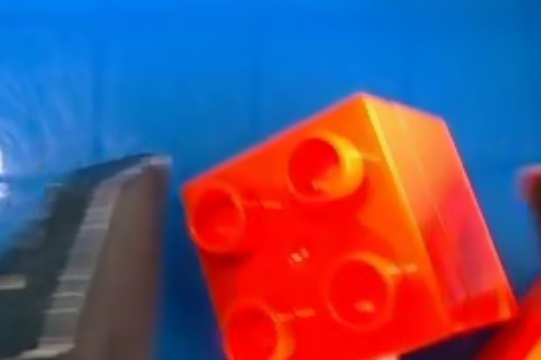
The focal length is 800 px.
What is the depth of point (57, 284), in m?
0.072
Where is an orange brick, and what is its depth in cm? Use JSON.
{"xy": [344, 244], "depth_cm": 9.7}
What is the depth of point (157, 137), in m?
0.126
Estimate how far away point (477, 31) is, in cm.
14.2
